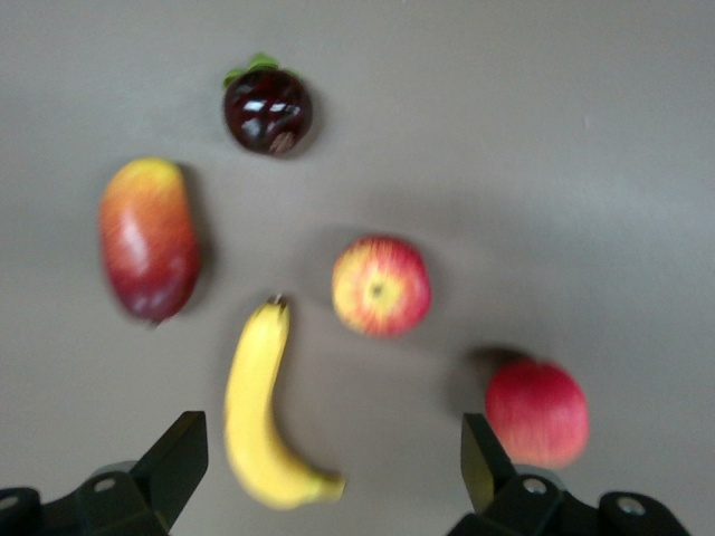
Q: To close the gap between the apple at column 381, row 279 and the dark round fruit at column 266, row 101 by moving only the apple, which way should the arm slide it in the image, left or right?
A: left
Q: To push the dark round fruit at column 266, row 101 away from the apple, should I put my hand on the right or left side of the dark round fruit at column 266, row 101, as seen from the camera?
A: right
